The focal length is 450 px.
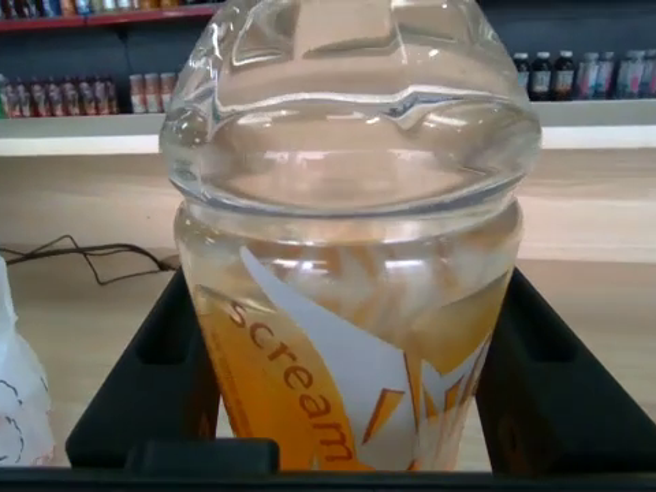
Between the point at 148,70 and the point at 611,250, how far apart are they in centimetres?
193.9

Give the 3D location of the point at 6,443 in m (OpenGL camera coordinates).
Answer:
(-0.202, -0.124, -0.265)

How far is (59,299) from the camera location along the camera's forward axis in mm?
478

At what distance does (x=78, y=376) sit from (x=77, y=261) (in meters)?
0.23

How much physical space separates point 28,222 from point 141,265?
0.648 ft

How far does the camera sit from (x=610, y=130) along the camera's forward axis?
0.37m

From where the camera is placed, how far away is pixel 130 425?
0.07m

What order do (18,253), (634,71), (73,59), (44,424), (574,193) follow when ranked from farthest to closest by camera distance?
(73,59), (634,71), (18,253), (574,193), (44,424)

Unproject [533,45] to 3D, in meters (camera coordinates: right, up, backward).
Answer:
(0.769, 0.752, -1.682)

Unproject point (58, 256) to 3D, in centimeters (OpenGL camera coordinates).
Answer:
(-36.0, -1.4, -57.0)

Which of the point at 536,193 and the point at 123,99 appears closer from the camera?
the point at 536,193

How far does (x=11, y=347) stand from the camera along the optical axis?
0.979ft

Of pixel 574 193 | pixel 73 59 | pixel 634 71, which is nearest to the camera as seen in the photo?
pixel 574 193

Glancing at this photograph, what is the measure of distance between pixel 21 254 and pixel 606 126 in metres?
0.69

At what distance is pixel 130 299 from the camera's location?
0.48 metres

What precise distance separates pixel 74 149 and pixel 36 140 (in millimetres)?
47

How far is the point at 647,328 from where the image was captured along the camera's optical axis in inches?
15.58

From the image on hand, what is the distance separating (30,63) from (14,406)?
7.086 ft

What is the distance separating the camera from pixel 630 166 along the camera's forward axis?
1.461 feet

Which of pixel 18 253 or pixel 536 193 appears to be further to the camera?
pixel 18 253

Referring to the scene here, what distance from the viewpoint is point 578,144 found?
0.37m

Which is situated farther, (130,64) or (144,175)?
(130,64)

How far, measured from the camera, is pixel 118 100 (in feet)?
6.31
